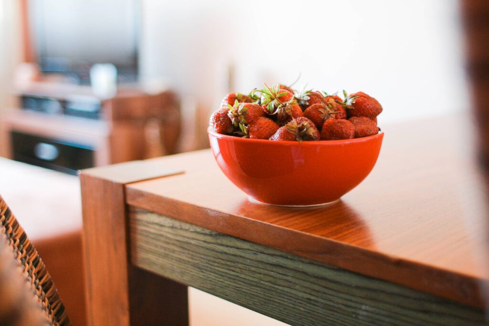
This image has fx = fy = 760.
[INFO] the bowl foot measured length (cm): 8
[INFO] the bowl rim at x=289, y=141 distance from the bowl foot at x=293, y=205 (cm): 7
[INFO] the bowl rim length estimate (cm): 15
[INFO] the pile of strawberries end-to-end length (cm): 15
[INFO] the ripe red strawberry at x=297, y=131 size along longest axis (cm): 4
